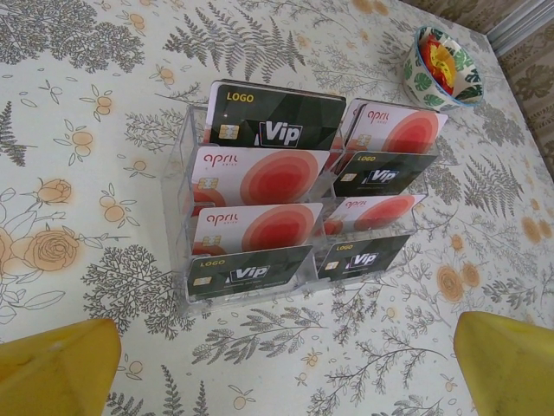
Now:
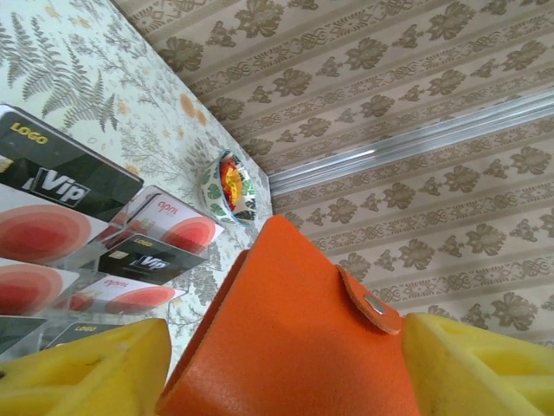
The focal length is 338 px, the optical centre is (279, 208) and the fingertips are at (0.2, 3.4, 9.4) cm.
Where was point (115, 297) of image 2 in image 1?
[359, 216]
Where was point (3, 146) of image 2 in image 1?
[228, 117]
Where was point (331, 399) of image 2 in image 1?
out of view
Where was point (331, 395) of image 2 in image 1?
out of view
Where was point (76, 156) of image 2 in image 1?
[280, 100]
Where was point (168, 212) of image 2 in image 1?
[380, 120]
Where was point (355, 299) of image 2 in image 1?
out of view
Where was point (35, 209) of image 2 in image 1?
[269, 159]
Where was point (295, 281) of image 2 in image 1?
out of view
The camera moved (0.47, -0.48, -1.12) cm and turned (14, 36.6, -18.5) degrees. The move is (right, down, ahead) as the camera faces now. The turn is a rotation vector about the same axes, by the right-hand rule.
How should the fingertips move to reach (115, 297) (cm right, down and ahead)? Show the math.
Same point in image 1: (359, 216)
Lens distortion: small
Without the rotation = (359, 216) rotated by (-14, -36.6, 18.5) degrees = (112, 295)
Shift in x = 112 - 115 = -3 px, too small to triangulate
Depth ≈ 25.2 cm
Right of the camera ≈ -12.4 cm
Down from the camera ≈ 6.7 cm
From the fingertips = (right, down, depth) - fingertips = (-12.4, 6.7, 25.2) - (0.2, 3.4, 9.4) = (-12.6, 3.3, 15.8) cm
Would closing now pinch that exact spot? no
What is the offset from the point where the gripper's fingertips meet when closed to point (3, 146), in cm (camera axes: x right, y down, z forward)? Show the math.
Same point in image 1: (228, 117)
Lens distortion: small
Without the rotation = (228, 117) rotated by (-14, -36.6, 18.5) degrees = (-12, 130)
Shift in y = 130 - 146 = -16 px
Pixels from centre = 130 - 208 = -78 px
Depth = (focal length · move down - pixels from centre · move ahead) / shift = (338 · (-0.48) - (-78) · (-1.12)) / (-16) = (-162.24 - 87.36) / (-16) = -249.6 / (-16) = 15.6 cm
Right of the camera ≈ -12.9 cm
Down from the camera ≈ -2.9 cm
From the fingertips = (right, down, depth) - fingertips = (-12.9, -2.9, 15.6) - (0.2, 3.4, 9.4) = (-13.1, -6.3, 6.2) cm
Would closing now pinch that exact spot? no
